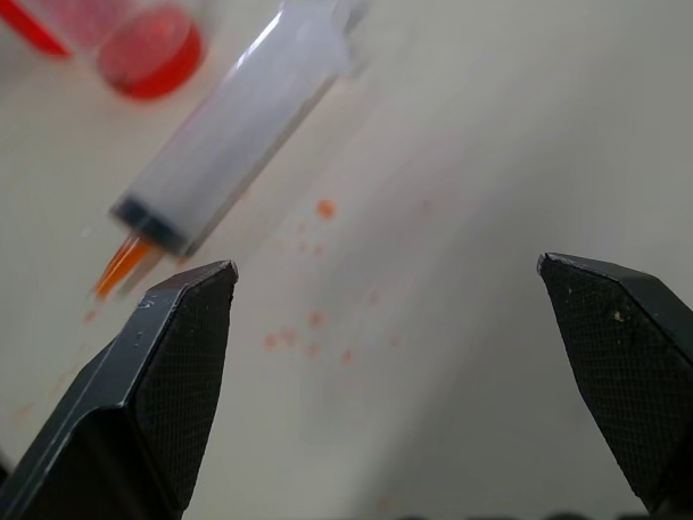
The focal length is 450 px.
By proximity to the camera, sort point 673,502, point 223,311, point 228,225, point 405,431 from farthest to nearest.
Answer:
1. point 228,225
2. point 405,431
3. point 223,311
4. point 673,502

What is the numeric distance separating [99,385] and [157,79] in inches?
9.85

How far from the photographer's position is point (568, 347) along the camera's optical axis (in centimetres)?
9.2

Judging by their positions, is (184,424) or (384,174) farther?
(384,174)

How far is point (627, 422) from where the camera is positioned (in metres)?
0.073

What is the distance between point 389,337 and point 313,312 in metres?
0.033

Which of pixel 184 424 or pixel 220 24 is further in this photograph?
pixel 220 24

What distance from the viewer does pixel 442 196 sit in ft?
0.611

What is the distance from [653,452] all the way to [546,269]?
0.044 meters

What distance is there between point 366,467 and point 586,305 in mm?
93

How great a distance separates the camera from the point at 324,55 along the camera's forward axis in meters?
0.237

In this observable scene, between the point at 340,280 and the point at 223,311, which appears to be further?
the point at 340,280

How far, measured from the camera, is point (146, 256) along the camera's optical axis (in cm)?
21.5

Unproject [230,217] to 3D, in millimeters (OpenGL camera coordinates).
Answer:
(-55, 20, -213)

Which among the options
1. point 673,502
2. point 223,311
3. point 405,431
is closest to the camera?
point 673,502

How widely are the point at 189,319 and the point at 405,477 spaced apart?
0.099m

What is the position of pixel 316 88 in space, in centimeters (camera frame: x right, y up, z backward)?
(-1.5, 8.9, -23.2)

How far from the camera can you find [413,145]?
202 millimetres

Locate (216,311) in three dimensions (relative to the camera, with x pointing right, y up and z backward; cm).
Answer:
(-2.5, -1.0, -8.8)

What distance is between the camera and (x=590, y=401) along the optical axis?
0.084 meters

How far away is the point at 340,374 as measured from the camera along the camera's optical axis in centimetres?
16.5

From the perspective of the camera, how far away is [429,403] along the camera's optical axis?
0.488 feet

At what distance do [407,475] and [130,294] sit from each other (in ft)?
0.484
